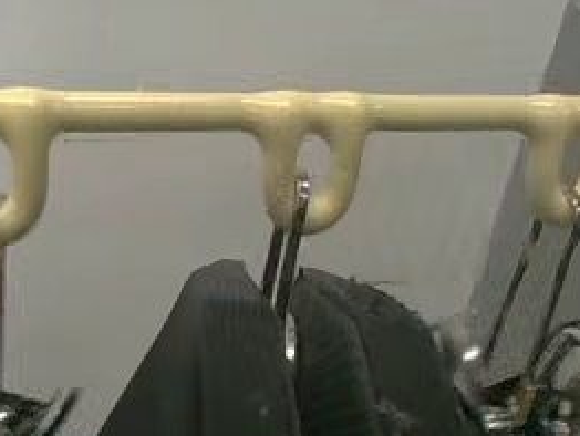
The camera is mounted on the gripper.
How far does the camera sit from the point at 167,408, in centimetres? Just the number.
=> 7.0
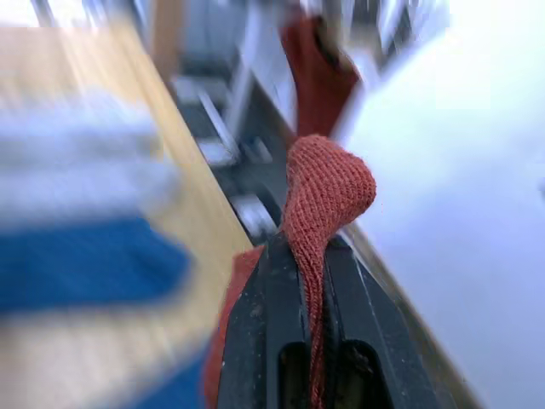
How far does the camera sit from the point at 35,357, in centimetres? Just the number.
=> 20.0
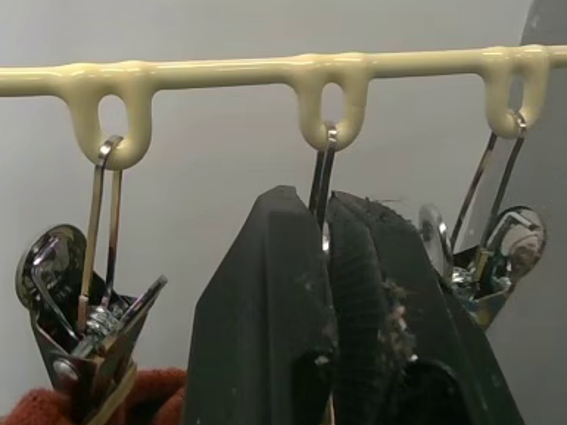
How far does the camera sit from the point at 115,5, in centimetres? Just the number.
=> 55.7
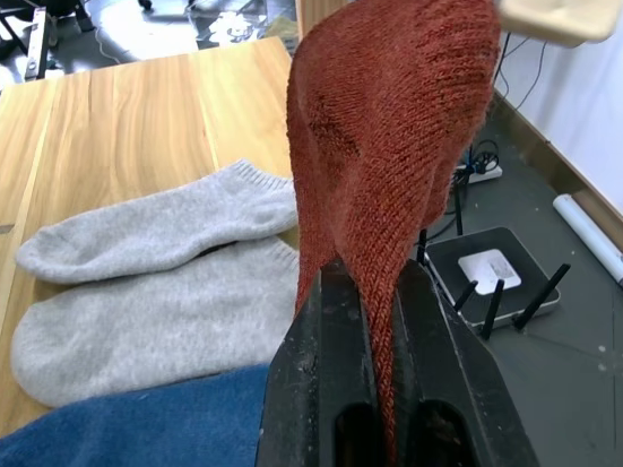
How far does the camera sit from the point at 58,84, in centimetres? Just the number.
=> 45.6
